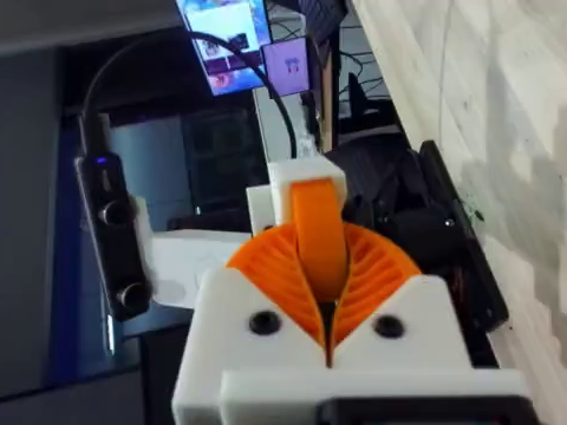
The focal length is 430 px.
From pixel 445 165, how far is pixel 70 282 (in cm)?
233.7

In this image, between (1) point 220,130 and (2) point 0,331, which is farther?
(1) point 220,130

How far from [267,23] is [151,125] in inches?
44.90

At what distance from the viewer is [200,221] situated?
1.281 ft

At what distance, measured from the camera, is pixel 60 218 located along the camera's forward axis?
2.48 metres

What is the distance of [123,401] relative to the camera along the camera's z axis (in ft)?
5.86

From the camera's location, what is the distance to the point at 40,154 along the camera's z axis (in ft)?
7.98

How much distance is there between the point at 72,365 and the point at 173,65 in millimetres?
1822

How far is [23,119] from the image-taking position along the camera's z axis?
2496mm

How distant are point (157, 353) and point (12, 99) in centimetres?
179.0

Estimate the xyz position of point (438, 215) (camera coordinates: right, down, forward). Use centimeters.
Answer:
(15.0, 0.3, 40.7)

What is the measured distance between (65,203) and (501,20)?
262.4cm

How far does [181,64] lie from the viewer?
9.253 ft

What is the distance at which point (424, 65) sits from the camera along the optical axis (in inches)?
17.20

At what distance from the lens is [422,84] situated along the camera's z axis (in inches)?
17.82

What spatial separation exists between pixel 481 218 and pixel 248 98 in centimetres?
273.7

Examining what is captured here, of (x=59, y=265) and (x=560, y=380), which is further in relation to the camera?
(x=59, y=265)

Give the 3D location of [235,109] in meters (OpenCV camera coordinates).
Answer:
(-0.322, -0.707, 2.981)

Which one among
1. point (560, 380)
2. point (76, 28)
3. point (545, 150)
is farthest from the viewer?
point (76, 28)

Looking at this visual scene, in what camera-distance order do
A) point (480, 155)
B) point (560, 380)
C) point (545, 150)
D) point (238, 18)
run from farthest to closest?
point (238, 18), point (480, 155), point (560, 380), point (545, 150)

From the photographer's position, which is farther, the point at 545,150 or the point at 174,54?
the point at 174,54

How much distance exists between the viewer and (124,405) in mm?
1782

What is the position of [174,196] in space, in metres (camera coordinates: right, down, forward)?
(-0.716, -0.107, 2.931)
